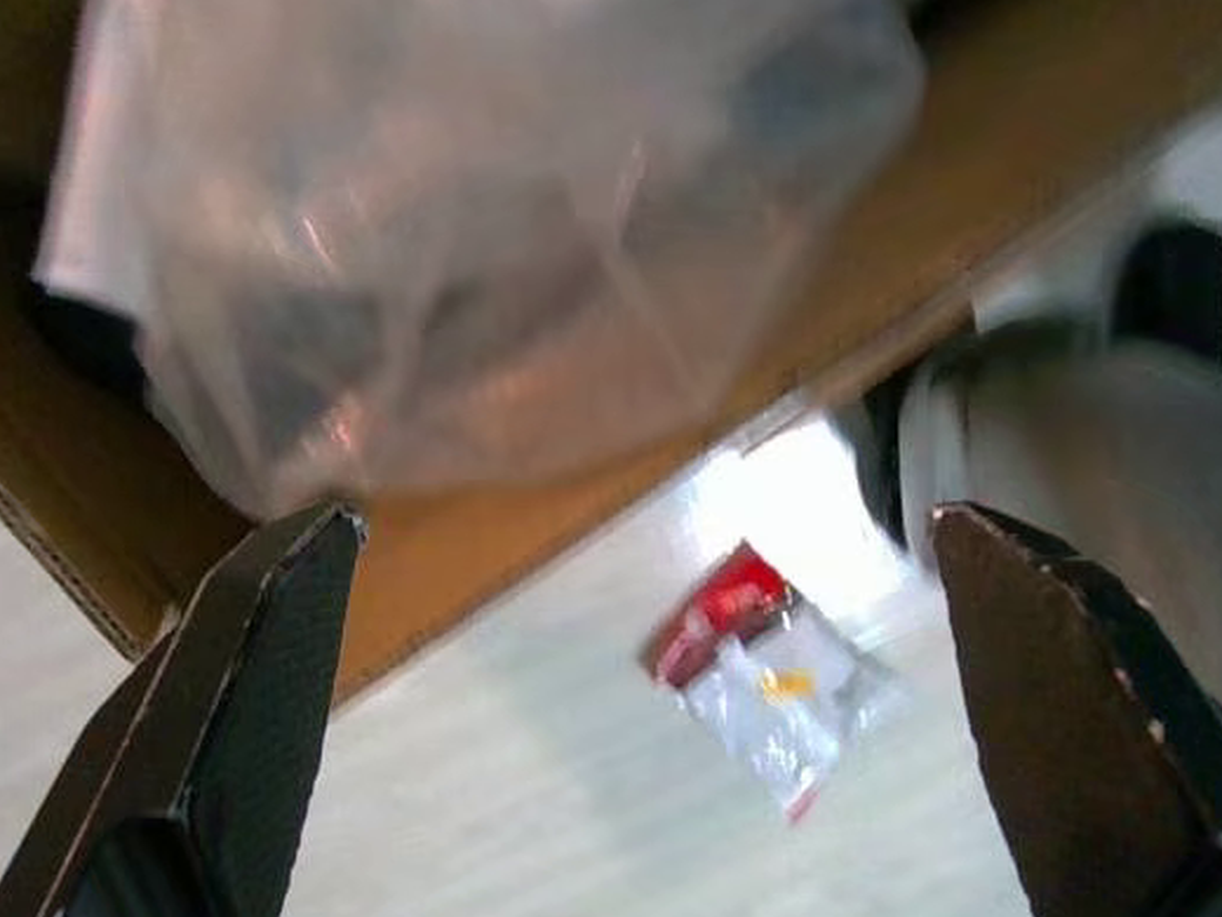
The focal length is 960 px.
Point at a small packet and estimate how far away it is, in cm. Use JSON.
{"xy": [755, 664], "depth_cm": 66.1}
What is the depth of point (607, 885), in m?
0.718
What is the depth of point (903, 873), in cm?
71.3
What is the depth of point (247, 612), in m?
0.080
